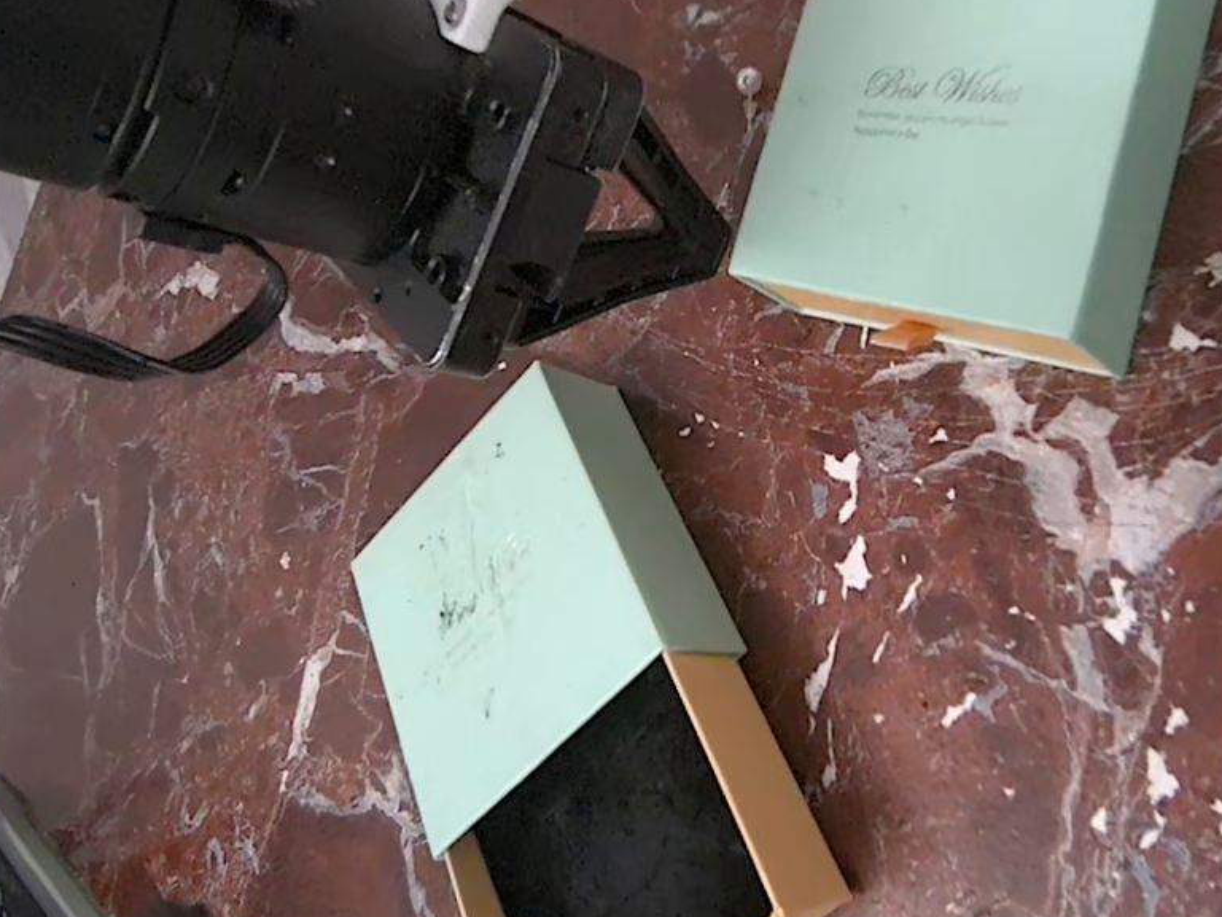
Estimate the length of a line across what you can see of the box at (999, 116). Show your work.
Real size ≈ 9.5 cm
Edge pixels: (790, 65), (1176, 160)
Size in pixels = √((1176 − 790)² + (160 − 65)²) = 398 px
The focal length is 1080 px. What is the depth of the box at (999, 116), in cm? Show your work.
Depth = focal length × real size / size in pixels = 1080 × 9.5 / 398 = 25.8 cm
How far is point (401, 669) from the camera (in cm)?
30.7
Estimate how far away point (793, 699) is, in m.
0.274
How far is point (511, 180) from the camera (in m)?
0.208
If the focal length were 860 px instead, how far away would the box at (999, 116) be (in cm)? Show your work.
Depth = focal length × real size / size in pixels = 860 × 9.5 / 398 = 20.5 cm
